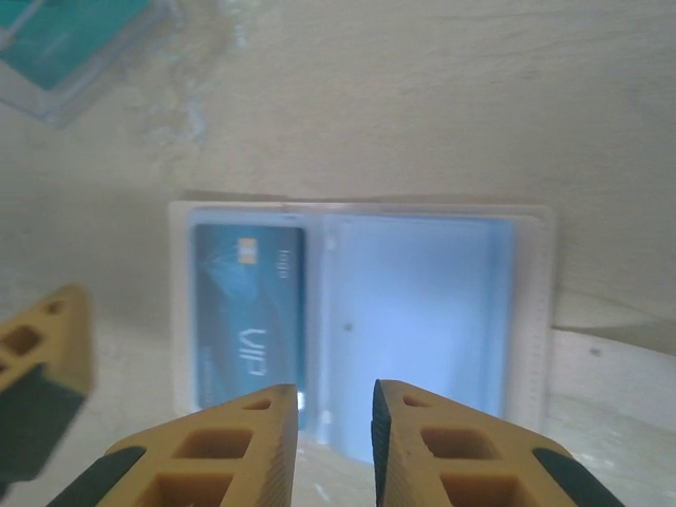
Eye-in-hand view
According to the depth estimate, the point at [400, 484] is 6.5 centimetres from the camera.
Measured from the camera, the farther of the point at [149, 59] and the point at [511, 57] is the point at [149, 59].
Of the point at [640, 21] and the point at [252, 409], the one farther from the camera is the point at [640, 21].
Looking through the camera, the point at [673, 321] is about 12.6 centimetres away.
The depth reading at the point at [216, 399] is 19.4 centimetres.
